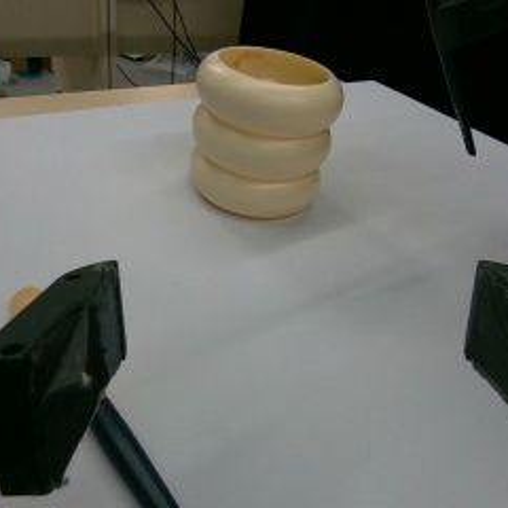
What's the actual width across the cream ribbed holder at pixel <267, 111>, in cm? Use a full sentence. Width-wise, the cream ribbed holder at pixel <267, 111> comes in at 9.8 cm.
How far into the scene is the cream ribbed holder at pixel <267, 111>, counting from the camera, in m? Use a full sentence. The distance between the lens and the cream ribbed holder at pixel <267, 111> is 0.284 m.
